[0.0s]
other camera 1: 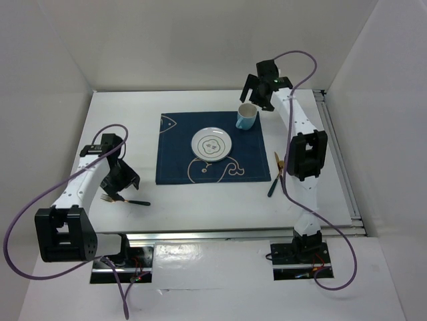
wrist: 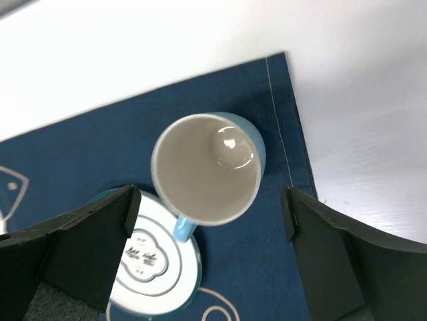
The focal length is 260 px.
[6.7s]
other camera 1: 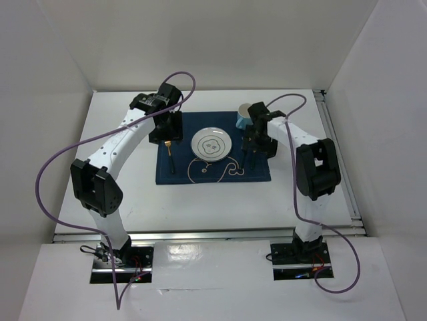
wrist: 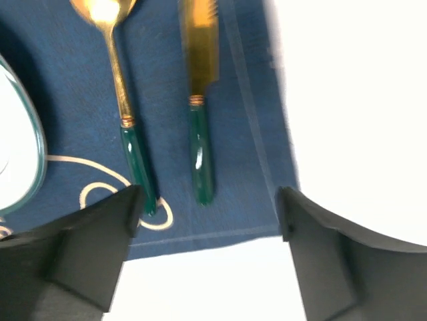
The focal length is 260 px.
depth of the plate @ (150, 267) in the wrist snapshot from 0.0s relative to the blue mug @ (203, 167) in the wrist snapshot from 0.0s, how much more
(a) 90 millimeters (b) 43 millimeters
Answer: a
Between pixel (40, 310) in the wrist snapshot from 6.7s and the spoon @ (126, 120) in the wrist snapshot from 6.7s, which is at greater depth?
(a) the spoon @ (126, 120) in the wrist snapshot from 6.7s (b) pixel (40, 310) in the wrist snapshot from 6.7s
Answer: a
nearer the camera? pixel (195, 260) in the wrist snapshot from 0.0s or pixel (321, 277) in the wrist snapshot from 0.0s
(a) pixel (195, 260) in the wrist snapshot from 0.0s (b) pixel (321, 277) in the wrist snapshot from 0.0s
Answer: b
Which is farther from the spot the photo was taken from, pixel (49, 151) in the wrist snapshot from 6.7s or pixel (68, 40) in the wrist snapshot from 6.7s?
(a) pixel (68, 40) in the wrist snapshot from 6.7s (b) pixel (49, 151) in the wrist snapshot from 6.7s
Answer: b
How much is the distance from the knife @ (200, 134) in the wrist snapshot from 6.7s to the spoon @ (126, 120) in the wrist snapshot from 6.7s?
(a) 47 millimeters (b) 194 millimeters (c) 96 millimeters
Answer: a
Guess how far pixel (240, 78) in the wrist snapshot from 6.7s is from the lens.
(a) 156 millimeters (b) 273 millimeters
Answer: a
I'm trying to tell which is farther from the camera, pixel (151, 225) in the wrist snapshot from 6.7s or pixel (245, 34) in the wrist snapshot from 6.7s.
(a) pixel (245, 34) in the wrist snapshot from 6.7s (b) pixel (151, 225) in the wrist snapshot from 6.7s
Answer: b
